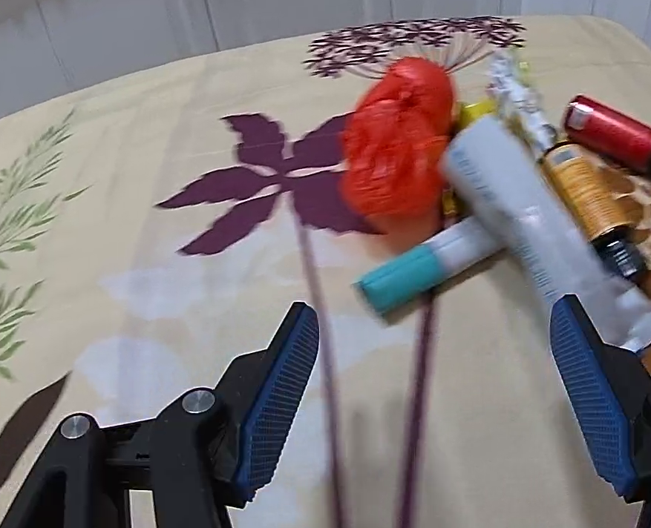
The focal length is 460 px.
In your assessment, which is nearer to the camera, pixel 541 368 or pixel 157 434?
pixel 157 434

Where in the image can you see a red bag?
[398,151]

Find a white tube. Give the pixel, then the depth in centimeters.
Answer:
(539,218), 12.9 centimeters

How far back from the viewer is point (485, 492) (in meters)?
0.123

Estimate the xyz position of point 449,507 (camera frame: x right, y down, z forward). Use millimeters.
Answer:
(33, 77, 123)

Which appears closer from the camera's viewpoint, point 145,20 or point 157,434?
point 157,434

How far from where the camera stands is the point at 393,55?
11.49 inches

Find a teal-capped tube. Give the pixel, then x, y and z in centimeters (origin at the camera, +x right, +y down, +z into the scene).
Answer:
(420, 270), at (3.4, 0.2, 16.3)

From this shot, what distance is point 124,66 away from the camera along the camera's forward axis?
98.2cm

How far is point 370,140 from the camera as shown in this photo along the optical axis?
17.9cm

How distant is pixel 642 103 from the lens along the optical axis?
0.212 metres

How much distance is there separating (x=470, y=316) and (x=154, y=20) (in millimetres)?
1052

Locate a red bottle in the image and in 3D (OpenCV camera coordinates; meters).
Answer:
(620, 136), at (0.139, -0.059, 0.177)

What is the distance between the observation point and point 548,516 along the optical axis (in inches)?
4.42

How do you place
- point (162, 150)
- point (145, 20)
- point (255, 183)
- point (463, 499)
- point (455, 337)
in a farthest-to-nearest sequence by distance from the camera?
1. point (145, 20)
2. point (162, 150)
3. point (255, 183)
4. point (455, 337)
5. point (463, 499)

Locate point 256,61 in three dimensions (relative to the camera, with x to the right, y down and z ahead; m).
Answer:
(-0.059, -0.151, 0.324)

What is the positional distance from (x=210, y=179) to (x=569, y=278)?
0.614 ft

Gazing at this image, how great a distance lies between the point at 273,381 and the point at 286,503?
69 mm

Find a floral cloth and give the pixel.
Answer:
[131,218]

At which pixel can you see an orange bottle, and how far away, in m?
[591,196], 0.156 m

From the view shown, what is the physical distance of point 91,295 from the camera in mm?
206

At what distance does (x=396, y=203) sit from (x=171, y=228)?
0.386ft

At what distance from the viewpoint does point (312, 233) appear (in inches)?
7.96
